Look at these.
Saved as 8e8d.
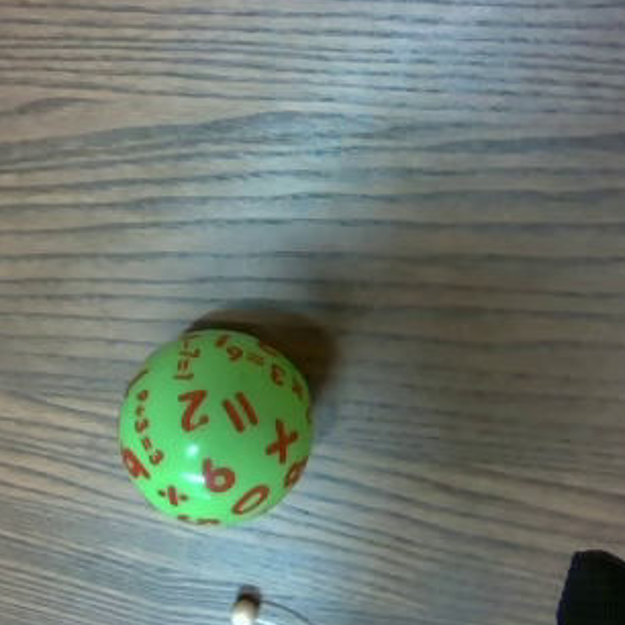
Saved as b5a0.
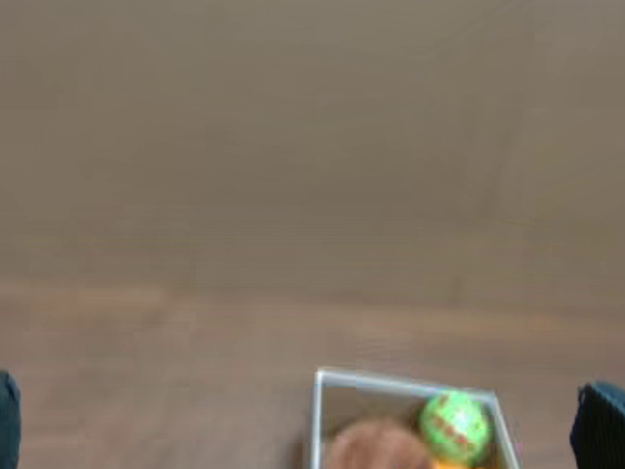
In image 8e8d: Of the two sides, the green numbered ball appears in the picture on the left.
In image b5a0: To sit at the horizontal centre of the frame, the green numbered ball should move left.
